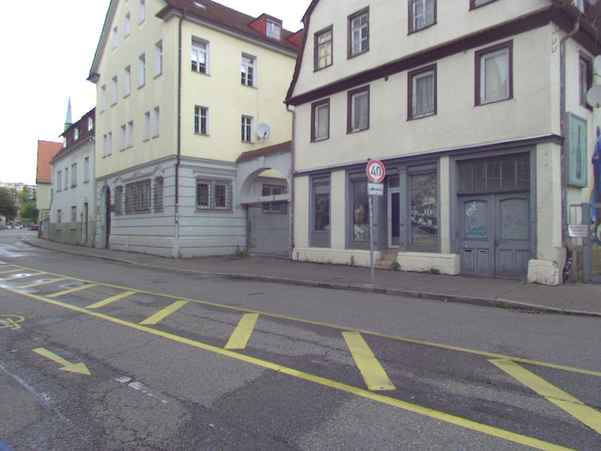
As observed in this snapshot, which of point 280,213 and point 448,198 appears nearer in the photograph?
point 448,198

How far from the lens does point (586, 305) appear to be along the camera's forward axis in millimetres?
8069

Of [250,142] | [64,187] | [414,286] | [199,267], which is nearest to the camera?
[414,286]

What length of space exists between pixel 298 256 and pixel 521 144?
9248 mm

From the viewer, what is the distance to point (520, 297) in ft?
28.6

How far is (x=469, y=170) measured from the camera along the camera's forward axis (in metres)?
13.1

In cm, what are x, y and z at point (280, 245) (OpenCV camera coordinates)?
(-111, 106, 2294)

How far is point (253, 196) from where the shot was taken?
863 inches

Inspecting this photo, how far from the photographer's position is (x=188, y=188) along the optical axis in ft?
64.5

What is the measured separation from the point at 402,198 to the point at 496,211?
9.92 feet

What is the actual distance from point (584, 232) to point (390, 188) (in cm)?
593

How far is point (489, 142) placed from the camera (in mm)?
11370

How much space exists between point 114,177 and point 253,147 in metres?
9.34

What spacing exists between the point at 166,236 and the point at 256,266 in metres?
5.81

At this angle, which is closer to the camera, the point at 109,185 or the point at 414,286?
the point at 414,286

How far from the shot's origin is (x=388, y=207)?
14704 mm

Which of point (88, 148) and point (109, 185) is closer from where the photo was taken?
point (109, 185)

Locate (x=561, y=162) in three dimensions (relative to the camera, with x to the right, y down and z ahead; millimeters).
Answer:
(6711, -1570, 10575)

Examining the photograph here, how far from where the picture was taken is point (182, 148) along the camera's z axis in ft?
63.3

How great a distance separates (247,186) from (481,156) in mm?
12121

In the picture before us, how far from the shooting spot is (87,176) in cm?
3042

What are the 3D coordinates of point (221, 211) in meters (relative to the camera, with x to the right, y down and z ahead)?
(-3.88, -0.69, 20.82)

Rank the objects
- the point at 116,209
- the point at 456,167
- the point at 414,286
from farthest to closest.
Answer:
the point at 116,209 → the point at 456,167 → the point at 414,286
